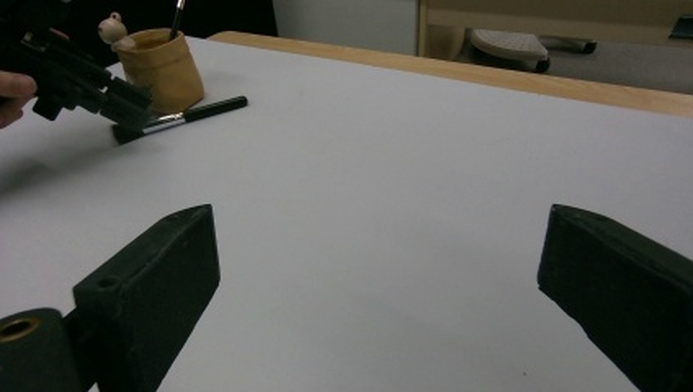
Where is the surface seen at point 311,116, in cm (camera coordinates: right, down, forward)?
(-3.7, -8.5, 38.5)

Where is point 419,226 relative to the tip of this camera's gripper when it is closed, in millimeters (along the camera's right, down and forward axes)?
(44, 16, 144)

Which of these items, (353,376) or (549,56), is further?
(549,56)

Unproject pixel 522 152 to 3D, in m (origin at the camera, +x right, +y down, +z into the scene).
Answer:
(0.153, -0.037, 0.307)

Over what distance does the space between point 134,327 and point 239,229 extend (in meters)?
0.215

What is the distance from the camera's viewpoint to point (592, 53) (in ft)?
5.884

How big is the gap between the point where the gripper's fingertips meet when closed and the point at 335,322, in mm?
117

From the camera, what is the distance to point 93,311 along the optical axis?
0.184 feet

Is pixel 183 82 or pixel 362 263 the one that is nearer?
pixel 362 263

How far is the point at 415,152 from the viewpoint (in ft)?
1.052

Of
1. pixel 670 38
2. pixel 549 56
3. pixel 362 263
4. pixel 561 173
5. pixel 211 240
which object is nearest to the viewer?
pixel 211 240

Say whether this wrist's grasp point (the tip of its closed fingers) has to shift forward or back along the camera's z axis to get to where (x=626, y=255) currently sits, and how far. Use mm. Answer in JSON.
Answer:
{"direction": "back", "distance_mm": 45}

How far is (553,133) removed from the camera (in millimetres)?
324

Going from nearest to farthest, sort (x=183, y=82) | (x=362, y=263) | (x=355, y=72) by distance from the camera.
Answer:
(x=362, y=263), (x=183, y=82), (x=355, y=72)

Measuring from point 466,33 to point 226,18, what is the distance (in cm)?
123.3

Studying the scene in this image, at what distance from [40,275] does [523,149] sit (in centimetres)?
39.3

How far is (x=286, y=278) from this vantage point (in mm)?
233

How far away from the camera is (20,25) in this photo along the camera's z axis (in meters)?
0.285

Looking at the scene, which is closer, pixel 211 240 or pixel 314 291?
pixel 211 240

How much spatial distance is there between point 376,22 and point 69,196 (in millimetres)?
1459

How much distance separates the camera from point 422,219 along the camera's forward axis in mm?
260

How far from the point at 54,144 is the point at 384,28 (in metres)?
1.390

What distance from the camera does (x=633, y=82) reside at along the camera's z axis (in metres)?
1.545

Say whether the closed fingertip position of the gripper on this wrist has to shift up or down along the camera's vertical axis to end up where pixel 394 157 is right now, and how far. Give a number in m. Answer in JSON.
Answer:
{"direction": "up", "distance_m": 0.040}

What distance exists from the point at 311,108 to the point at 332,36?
1.403 meters

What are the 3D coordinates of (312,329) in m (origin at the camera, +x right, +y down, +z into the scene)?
(-0.019, 0.077, 0.205)

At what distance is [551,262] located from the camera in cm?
8.7
